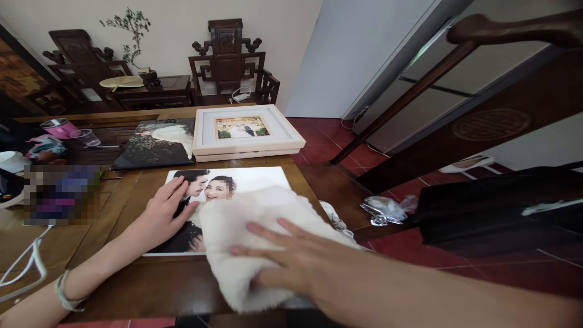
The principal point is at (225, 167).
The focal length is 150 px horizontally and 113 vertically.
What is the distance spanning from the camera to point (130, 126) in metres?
0.66

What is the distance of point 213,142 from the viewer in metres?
0.35

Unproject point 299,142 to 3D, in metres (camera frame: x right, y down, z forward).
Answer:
(0.168, -0.075, 0.329)

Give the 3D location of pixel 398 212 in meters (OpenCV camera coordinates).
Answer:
(0.613, 0.210, 0.515)

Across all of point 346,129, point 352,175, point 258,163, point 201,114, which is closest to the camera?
point 258,163

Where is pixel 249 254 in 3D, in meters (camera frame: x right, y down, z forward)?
(0.029, 0.140, 0.176)

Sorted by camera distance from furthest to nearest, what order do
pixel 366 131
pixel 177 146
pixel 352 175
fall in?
pixel 352 175, pixel 366 131, pixel 177 146

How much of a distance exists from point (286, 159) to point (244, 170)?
126 millimetres

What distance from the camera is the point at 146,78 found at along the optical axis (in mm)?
917

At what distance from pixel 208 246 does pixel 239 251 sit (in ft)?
0.14

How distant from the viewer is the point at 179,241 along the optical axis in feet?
0.73

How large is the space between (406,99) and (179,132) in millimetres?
675

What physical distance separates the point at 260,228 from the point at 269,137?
269mm

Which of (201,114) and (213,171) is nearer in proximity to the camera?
(213,171)

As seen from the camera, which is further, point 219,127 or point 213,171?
point 219,127

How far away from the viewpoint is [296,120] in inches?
76.71

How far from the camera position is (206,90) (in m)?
1.27

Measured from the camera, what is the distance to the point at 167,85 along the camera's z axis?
100.3 centimetres

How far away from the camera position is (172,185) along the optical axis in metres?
0.28

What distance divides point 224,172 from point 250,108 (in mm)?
339

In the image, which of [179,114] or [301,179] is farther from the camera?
[179,114]

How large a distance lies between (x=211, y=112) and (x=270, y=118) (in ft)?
0.62

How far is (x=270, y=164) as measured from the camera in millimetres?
358
